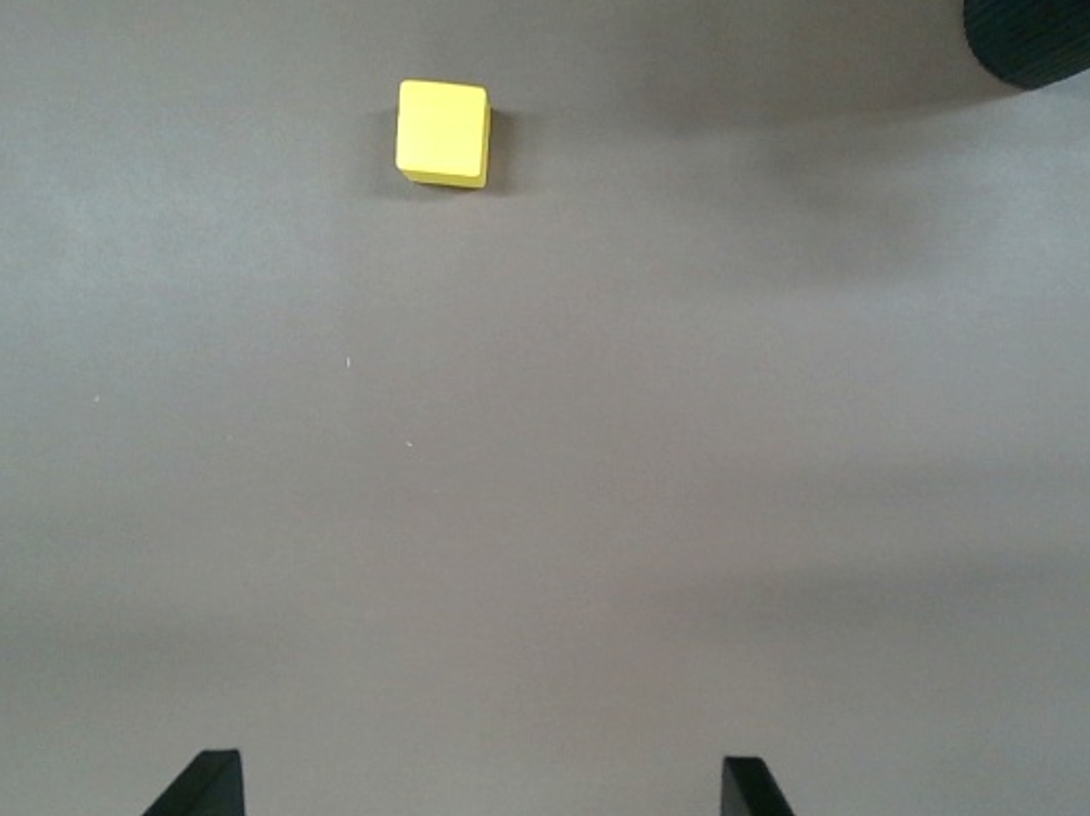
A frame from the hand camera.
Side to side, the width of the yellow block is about 51 mm.
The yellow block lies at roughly 470 mm from the camera.
